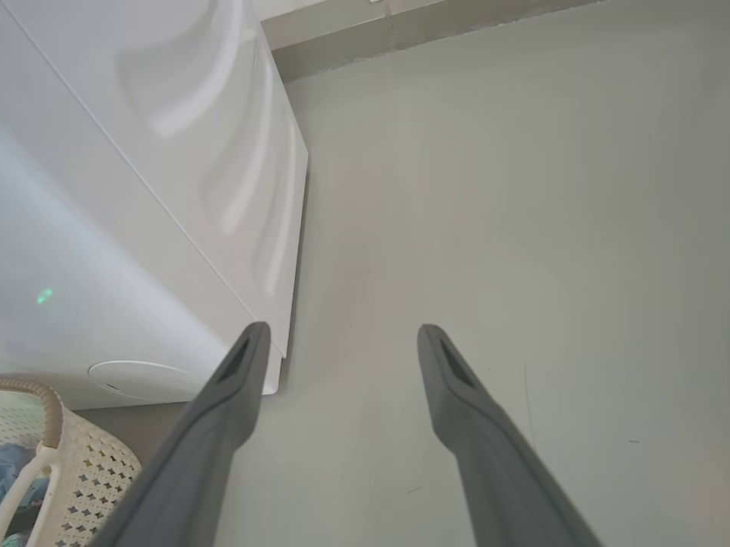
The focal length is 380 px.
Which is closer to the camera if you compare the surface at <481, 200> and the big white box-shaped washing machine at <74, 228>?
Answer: The closer one is the big white box-shaped washing machine at <74, 228>.
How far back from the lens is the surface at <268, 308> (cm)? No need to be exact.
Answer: The depth is 32 cm.
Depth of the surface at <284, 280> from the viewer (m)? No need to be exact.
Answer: I'd estimate 0.37 m.
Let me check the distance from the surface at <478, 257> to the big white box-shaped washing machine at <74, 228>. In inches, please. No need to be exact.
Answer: Roughly 13 in in a straight line.
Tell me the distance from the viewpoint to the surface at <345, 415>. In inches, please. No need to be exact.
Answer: Estimated at 13 in.
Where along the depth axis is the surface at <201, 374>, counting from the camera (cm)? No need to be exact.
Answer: About 28 cm from the camera.
